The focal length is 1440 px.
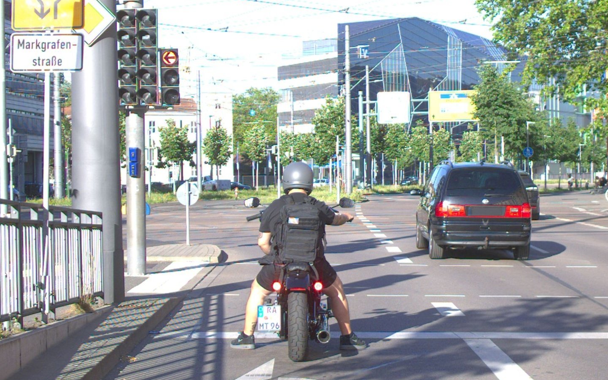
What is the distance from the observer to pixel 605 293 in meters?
18.3

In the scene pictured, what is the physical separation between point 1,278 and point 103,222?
461 centimetres

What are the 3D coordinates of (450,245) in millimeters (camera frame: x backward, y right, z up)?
(-24759, 2523, -951)

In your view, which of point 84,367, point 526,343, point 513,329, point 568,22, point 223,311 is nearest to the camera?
point 84,367

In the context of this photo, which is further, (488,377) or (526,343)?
(526,343)

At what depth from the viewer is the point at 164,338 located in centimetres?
1298

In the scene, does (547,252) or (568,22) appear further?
(568,22)

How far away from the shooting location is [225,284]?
62.4 ft

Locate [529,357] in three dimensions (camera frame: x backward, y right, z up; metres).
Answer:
(-11.86, 1.86, -1.37)

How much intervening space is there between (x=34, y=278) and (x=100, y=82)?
5.84ft

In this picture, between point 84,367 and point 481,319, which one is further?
point 481,319

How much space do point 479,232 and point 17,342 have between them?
15.3 meters

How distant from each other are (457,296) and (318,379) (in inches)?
280

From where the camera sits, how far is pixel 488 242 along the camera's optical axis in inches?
952

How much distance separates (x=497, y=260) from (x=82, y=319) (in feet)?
42.8

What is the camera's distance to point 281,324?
11.5 meters

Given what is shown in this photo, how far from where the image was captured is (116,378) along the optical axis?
10.6 metres

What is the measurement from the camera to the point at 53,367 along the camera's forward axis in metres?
10.2

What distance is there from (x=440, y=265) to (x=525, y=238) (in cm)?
182

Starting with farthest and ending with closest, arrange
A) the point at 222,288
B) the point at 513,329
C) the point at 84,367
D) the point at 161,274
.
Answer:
the point at 161,274, the point at 222,288, the point at 513,329, the point at 84,367

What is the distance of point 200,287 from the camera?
18.3 m

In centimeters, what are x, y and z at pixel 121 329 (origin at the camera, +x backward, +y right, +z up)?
(-1250, -158, -120)

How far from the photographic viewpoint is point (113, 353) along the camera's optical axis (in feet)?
36.7
